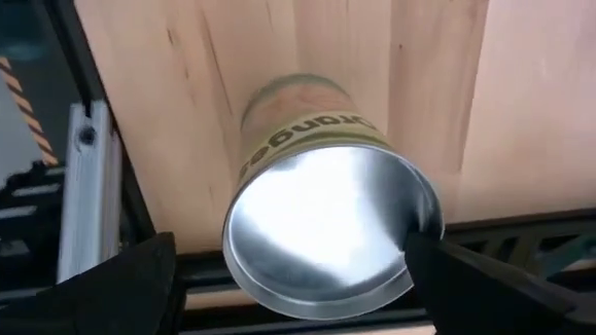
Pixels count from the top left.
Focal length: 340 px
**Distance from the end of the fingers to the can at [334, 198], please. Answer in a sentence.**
The fingertips are 0.8 inches from the can at [334, 198].

